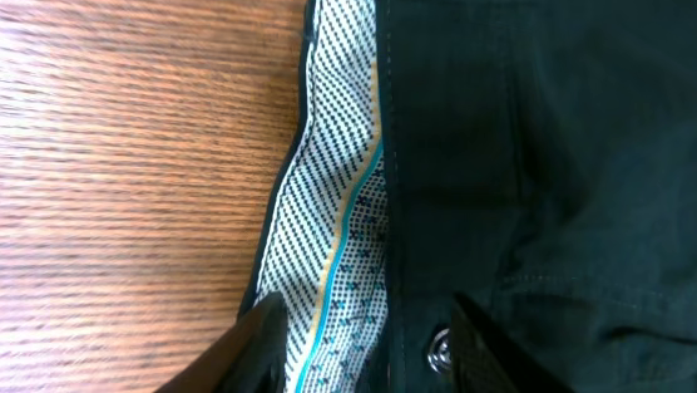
left/right distance from the fingertips to the black fabric near (576,52)
Give it in centimetres. Return JSON. Positive means left. -> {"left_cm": -6.8}
How far is the metal button displaced sideways from the gripper fingers? Give it in centimetres. Return JSON. Positive means left. -> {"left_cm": -2.2}
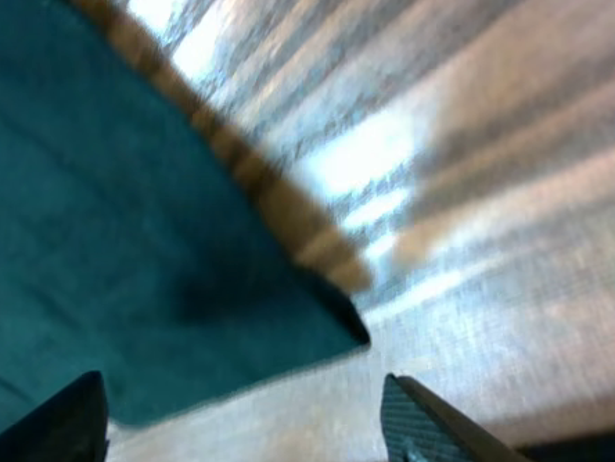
left/right distance from the fingertips to the black fabric near (47,249)
Give it in centimetres. Return JSON. Use signs: + is left. -> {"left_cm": 5.3}
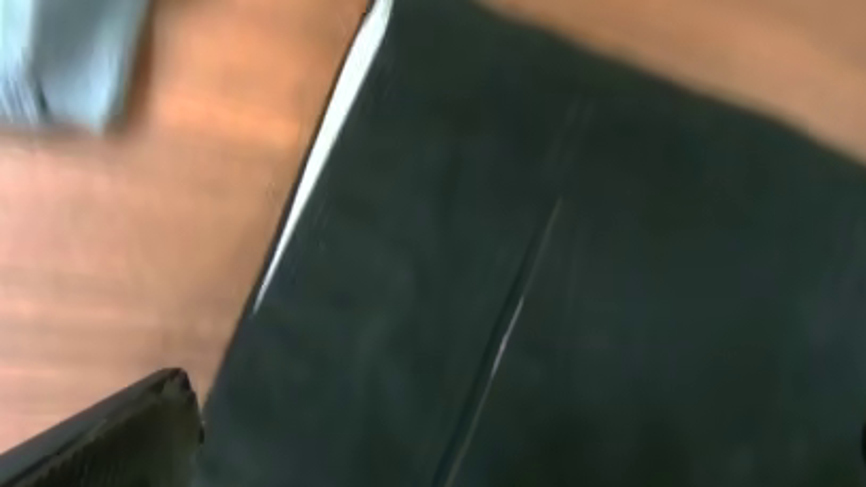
left/right distance from the fingertips to the black fabric near (605,288)
Give it in centimetres. Return JSON. Use signs: + is left. -> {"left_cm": -3.2}
